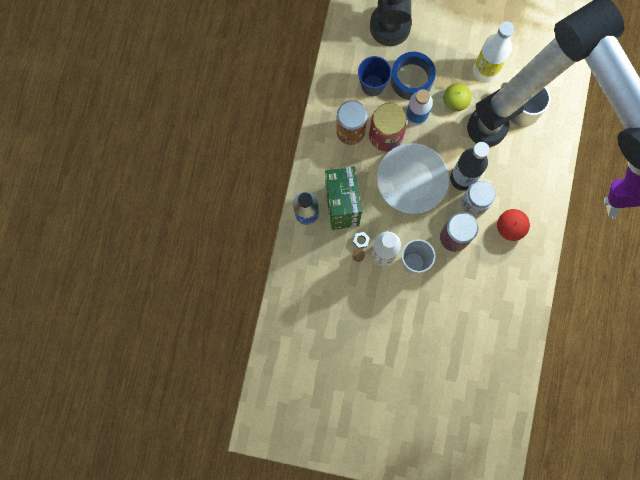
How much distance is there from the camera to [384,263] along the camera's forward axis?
5.947 ft

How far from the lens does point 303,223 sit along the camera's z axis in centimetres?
185.6

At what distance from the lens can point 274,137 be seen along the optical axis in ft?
9.101

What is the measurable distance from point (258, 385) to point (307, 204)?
1.352 feet

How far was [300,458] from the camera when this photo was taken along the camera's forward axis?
70.07 inches

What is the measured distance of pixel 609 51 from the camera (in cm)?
123.5

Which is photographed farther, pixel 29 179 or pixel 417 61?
pixel 29 179

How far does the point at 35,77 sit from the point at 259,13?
2.597 feet

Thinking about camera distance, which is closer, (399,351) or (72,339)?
(399,351)

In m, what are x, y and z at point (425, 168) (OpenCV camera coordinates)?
(0.239, -0.162, 1.884)

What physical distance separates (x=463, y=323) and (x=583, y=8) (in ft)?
2.602

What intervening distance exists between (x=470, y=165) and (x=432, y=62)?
11.91 inches

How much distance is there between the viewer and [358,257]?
1.826 meters

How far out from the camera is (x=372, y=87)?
6.018ft

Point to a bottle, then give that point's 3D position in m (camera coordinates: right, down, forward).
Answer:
(419,107), at (0.216, -0.288, 1.807)

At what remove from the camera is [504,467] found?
5.815 feet

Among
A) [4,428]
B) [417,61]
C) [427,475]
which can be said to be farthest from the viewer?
[4,428]

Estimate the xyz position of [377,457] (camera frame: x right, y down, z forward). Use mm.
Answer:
(123, 466, 1779)
